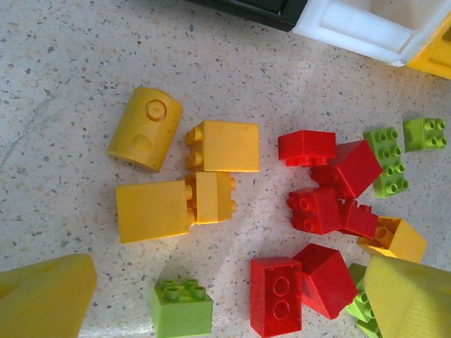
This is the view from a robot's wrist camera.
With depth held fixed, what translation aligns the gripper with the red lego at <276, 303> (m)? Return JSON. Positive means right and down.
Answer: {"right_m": 0.033, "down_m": 0.096}
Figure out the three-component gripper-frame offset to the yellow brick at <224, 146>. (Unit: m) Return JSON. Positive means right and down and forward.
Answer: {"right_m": -0.004, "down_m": -0.007, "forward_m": 0.092}
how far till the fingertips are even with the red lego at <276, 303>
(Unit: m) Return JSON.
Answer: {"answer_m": 0.059}
